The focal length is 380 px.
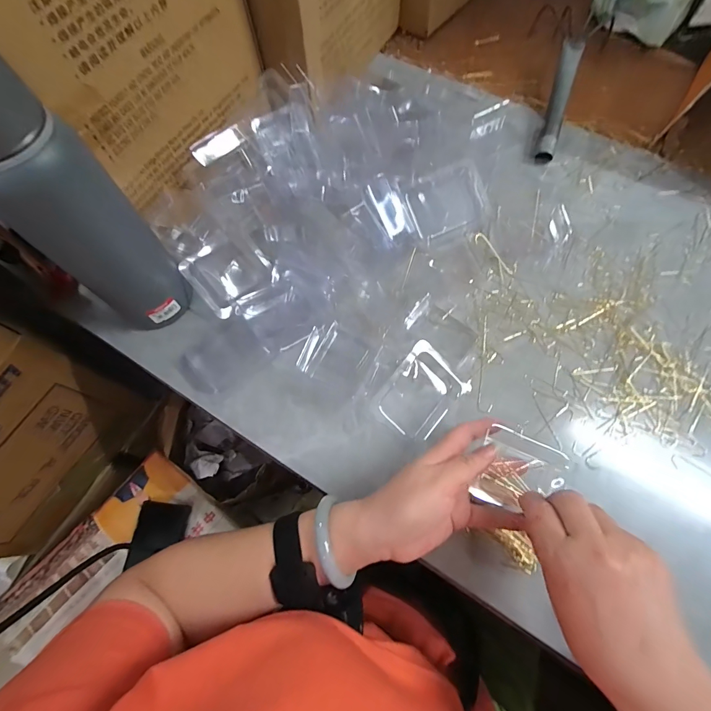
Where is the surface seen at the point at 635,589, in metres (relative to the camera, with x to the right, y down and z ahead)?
(0.164, 0.137, 0.223)

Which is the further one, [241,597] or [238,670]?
[241,597]

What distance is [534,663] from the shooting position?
1.529ft

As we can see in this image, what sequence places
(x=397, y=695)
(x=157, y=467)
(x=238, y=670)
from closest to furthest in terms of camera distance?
(x=238, y=670), (x=397, y=695), (x=157, y=467)

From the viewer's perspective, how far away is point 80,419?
1.957ft

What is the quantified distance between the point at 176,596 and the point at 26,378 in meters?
0.379

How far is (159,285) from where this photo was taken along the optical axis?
39.9cm

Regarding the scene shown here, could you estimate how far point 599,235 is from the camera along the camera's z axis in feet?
1.566

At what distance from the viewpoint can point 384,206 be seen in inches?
17.29

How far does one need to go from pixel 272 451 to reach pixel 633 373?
392 mm

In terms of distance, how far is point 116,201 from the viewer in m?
0.321

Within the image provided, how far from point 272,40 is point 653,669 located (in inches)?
27.04

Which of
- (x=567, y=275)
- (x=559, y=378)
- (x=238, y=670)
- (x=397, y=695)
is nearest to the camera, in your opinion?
(x=238, y=670)

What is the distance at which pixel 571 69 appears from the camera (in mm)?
536

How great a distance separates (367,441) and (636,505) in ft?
0.864

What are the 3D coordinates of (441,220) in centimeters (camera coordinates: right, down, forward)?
(10.3, -16.2, 45.5)

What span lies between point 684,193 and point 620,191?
80mm

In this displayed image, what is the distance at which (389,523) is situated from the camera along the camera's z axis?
0.912 feet

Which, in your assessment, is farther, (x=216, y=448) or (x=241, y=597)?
(x=216, y=448)

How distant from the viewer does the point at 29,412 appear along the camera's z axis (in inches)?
20.14

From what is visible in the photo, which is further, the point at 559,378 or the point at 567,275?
the point at 567,275

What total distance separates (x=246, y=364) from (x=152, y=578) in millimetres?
209

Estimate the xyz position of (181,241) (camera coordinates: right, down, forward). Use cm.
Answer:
(-22.2, -14.5, 48.3)
